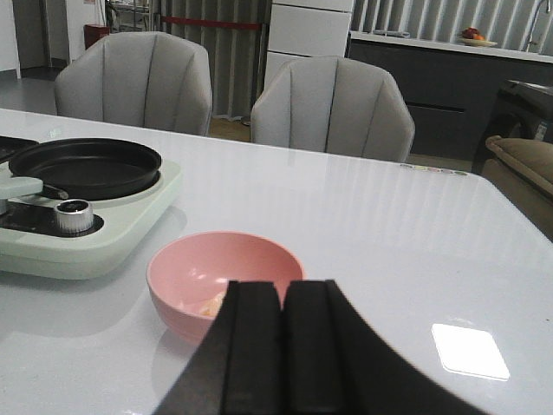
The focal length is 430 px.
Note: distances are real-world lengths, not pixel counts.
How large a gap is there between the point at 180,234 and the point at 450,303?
31.7 centimetres

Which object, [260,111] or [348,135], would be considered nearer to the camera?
[260,111]

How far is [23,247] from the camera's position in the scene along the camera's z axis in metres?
0.368

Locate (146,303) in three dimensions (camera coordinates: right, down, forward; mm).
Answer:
(-121, 89, 403)

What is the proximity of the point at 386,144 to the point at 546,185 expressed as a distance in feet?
1.593

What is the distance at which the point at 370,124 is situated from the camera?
4.222 feet

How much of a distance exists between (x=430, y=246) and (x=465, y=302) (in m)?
0.123

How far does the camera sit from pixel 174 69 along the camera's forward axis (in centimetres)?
132.5

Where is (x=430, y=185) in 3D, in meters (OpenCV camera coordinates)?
(0.287, -0.041, 0.800)

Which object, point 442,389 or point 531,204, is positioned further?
point 531,204

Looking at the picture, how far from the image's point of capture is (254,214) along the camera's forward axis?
602 millimetres

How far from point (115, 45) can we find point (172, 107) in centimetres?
26.4

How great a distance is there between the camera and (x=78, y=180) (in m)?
0.506

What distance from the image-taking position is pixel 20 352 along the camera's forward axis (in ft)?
1.103

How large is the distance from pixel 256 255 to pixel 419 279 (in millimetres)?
205

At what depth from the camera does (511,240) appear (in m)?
0.616

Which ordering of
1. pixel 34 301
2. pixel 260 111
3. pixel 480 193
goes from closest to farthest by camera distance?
1. pixel 34 301
2. pixel 480 193
3. pixel 260 111

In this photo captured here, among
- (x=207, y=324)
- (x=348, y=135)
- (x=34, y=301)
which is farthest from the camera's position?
(x=348, y=135)

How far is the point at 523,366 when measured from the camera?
0.384 meters

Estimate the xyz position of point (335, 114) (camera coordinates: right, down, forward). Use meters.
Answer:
(0.183, -0.291, 1.327)

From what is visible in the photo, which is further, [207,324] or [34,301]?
[34,301]

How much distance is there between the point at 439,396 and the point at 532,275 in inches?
21.56

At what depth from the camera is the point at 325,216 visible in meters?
0.623
